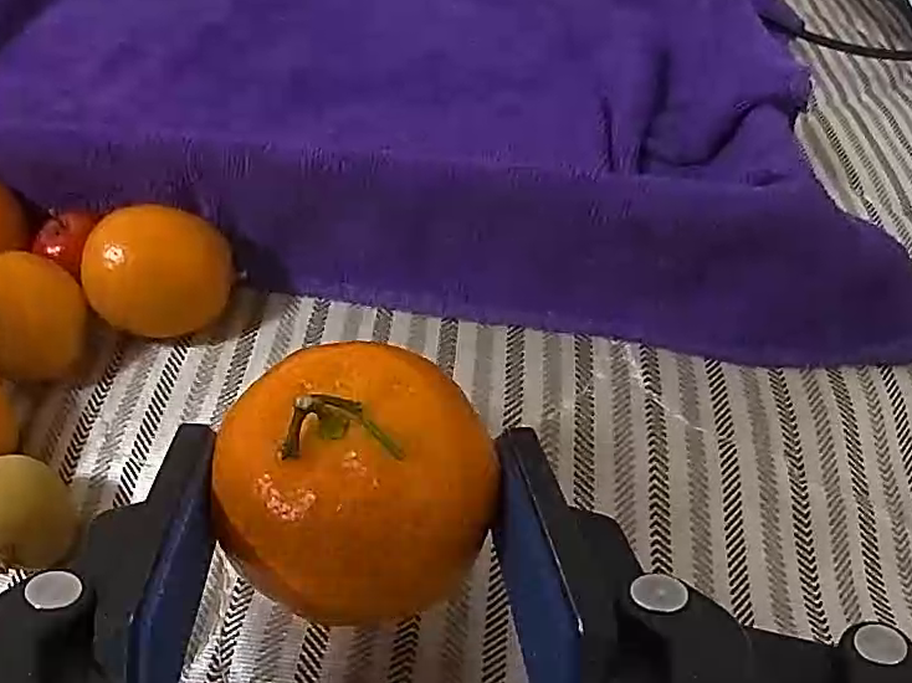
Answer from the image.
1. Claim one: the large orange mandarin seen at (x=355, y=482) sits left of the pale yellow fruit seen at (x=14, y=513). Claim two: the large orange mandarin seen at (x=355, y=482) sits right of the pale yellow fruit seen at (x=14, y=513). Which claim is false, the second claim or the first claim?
The first claim.
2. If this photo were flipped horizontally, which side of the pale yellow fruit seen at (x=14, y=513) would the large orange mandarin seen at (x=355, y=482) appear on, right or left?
Left.
